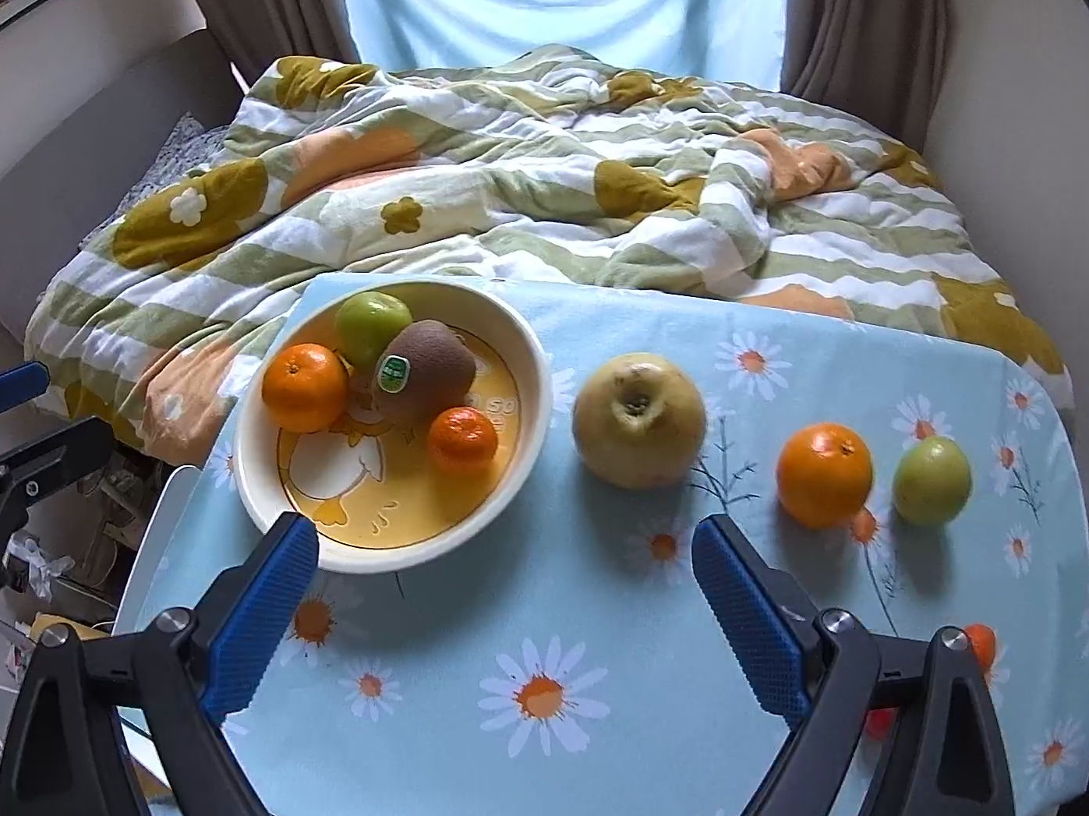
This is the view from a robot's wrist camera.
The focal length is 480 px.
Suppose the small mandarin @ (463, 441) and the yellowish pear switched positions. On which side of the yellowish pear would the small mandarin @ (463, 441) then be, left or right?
right

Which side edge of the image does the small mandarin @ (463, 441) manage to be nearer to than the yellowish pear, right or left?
left

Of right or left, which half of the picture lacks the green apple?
right

